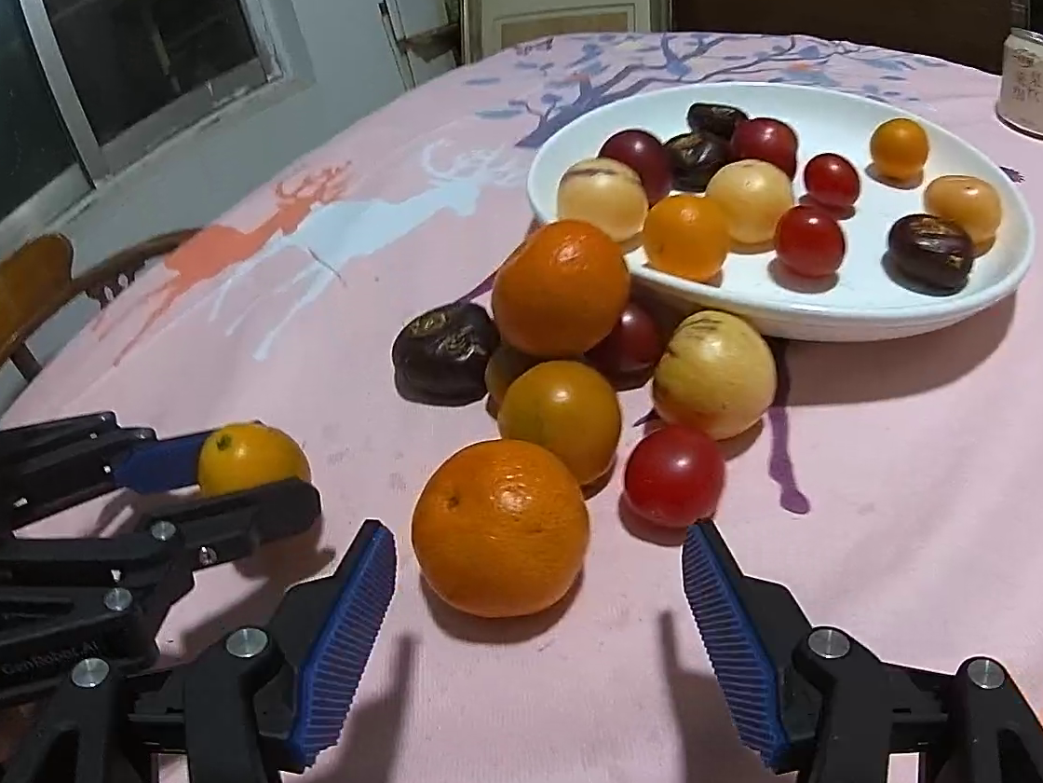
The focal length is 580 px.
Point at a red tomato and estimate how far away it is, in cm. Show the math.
Location: (674, 471)
Edges: (657, 524), (692, 428)
Size in pixels = sqrt((692 - 657)**2 + (524 - 428)**2) = 102 px
Actual size ~ 2.9 cm
Depth = focal length * actual size / size in pixels = 580 * 2.9 / 102 = 16.5 cm
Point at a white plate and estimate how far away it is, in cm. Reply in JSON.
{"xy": [834, 113], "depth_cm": 30.9}
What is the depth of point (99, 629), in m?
0.082
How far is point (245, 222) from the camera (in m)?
0.386
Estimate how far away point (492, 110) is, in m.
0.475
